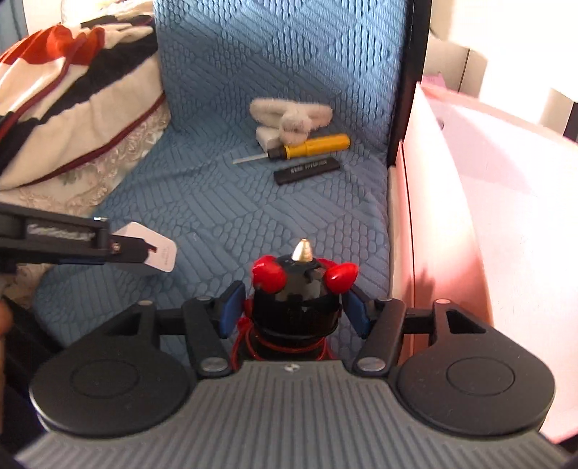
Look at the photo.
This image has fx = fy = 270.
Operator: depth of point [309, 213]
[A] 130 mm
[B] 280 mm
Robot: [B]
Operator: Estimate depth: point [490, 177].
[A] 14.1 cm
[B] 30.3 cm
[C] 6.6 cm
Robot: [B]
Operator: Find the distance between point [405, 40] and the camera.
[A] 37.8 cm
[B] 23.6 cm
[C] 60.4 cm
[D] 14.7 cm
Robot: [B]
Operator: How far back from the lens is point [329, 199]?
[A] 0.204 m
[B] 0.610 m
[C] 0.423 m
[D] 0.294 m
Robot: [D]
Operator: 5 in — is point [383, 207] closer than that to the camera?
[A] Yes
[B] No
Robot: [B]
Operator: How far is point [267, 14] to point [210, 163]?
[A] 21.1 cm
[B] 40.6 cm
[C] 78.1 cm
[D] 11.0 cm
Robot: [A]
